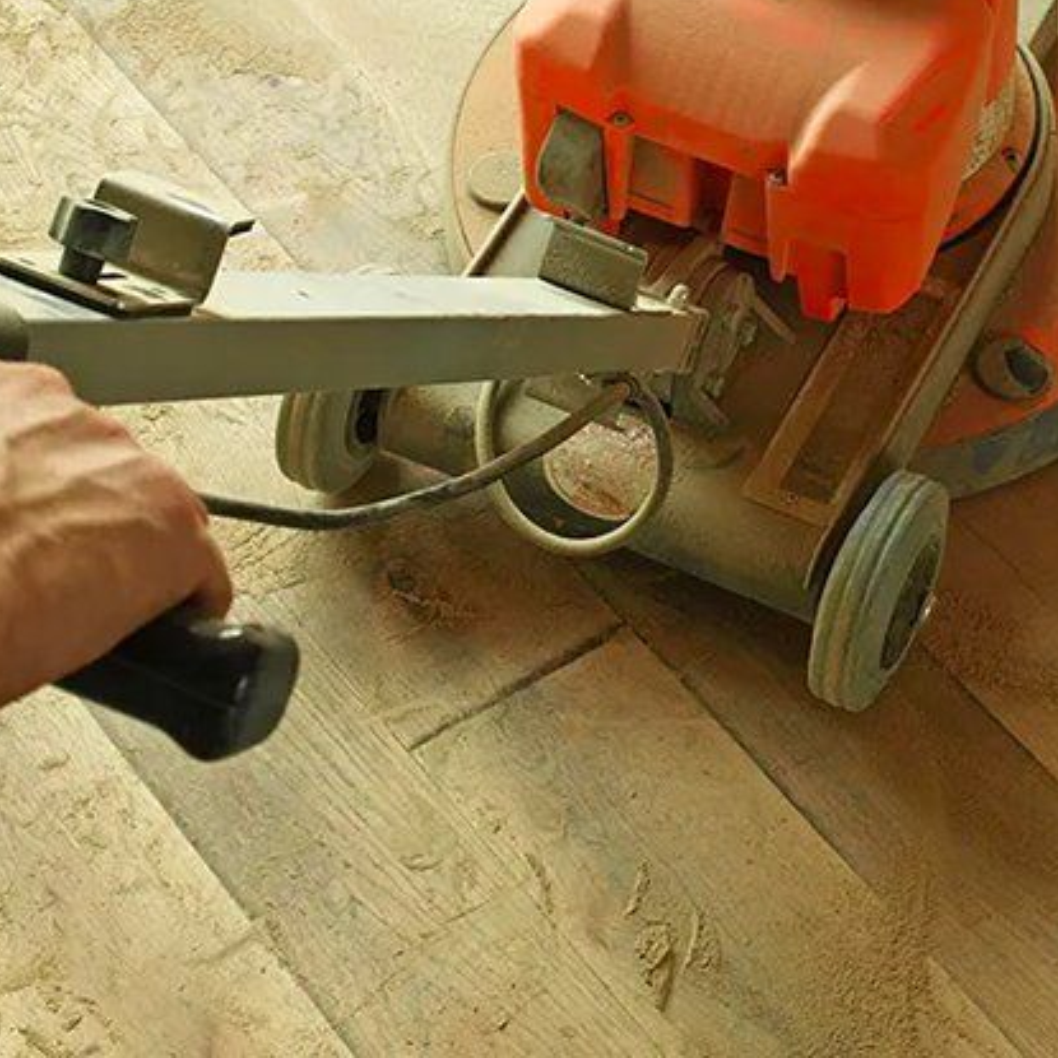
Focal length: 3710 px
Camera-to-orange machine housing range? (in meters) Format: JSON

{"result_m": 1.94}

